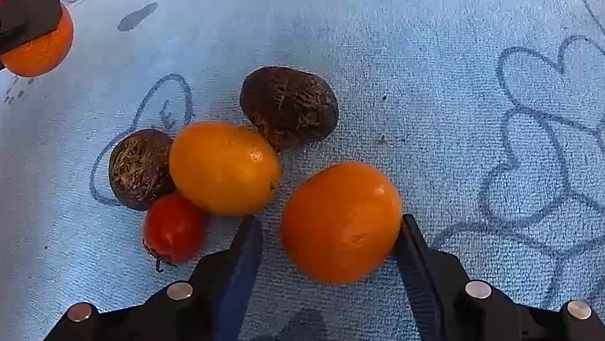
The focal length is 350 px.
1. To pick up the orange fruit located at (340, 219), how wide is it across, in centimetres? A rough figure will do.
about 4 centimetres
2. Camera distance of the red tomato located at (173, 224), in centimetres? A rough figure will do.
about 12 centimetres
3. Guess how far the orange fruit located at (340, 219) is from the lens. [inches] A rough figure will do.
about 4 inches
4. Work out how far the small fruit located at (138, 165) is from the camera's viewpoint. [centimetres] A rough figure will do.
about 13 centimetres
